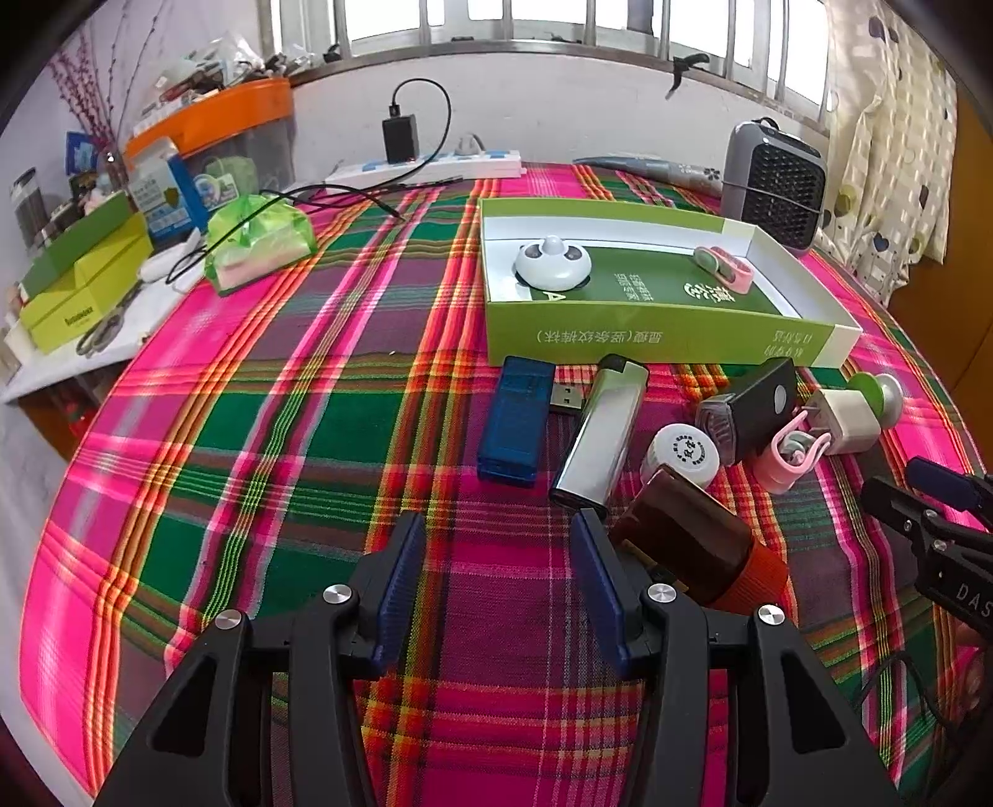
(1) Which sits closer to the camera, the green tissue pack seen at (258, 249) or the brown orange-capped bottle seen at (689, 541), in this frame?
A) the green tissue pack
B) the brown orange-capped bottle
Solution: B) the brown orange-capped bottle
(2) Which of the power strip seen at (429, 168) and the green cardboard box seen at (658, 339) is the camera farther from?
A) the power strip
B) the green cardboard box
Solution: A) the power strip
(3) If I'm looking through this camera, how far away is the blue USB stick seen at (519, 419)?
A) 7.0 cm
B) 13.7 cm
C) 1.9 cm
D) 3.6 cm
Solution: B) 13.7 cm
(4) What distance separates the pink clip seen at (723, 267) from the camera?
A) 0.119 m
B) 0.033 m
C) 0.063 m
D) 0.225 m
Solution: D) 0.225 m
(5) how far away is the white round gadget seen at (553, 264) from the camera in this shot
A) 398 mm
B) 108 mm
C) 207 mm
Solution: C) 207 mm
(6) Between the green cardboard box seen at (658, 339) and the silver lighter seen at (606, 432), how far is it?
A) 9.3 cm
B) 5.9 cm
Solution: B) 5.9 cm
